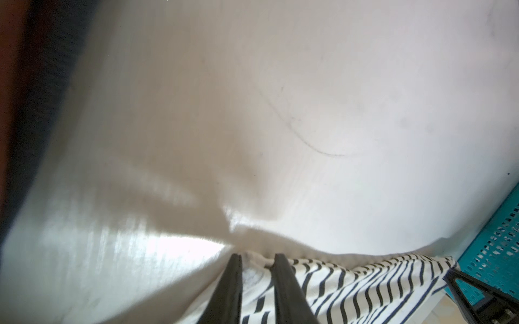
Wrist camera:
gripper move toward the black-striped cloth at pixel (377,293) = Right: 15 centimetres; down: 15 centimetres; forward: 7 centimetres.
